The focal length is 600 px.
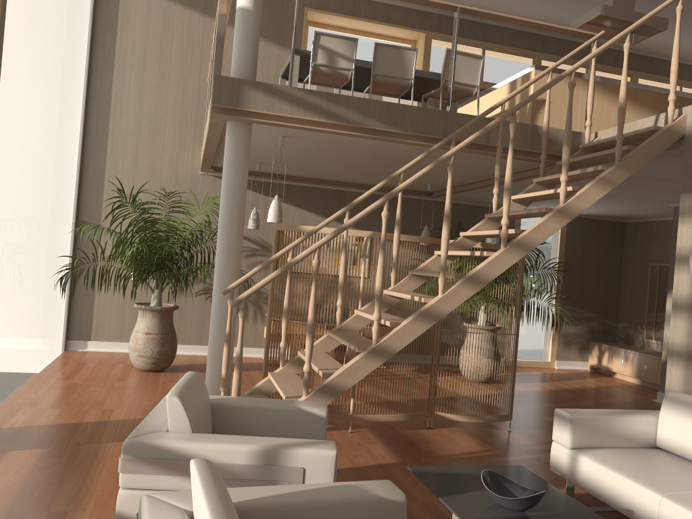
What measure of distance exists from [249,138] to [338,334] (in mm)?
1704

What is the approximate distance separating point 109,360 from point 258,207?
8.79 ft

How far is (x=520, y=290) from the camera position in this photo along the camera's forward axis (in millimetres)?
5301

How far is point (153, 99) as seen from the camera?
25.2 feet

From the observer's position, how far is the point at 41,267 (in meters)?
5.89

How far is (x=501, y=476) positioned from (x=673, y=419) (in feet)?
4.64

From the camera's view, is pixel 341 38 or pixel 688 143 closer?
pixel 688 143

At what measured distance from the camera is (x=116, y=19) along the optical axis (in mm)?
7558

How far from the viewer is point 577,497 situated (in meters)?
3.82

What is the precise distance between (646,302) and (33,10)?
861 cm

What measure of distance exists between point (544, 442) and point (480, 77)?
3459 millimetres

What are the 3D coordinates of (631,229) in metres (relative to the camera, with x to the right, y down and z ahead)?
(4.50, -0.47, 9.44)

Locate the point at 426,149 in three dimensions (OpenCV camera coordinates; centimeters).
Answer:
(74, -102, 557)

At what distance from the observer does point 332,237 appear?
3.67 m

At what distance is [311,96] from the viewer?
4.70m

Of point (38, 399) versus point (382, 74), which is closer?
point (38, 399)

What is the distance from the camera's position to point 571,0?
7992mm

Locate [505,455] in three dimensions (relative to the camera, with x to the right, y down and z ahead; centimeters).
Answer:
(122, 150, 458)

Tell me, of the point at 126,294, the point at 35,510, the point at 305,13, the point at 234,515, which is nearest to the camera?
the point at 234,515

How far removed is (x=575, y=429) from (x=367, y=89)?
3.85m

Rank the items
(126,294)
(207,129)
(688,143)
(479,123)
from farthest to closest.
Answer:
(126,294) > (207,129) > (479,123) > (688,143)

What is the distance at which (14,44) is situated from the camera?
446 cm

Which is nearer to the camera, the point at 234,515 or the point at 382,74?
the point at 234,515
